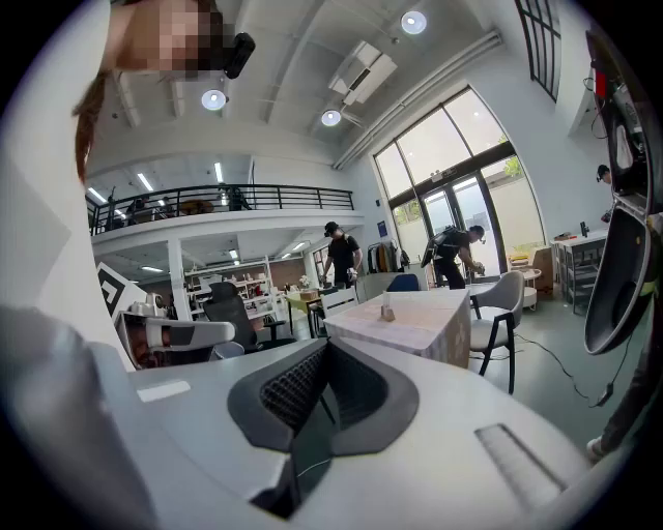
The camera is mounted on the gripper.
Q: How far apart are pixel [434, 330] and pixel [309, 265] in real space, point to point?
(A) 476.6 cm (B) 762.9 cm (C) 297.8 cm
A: B
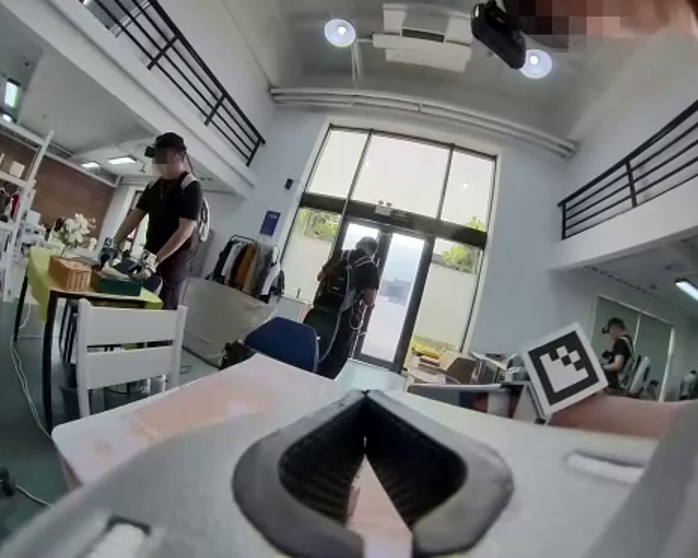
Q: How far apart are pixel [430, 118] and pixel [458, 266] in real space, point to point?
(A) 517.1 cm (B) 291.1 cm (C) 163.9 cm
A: B
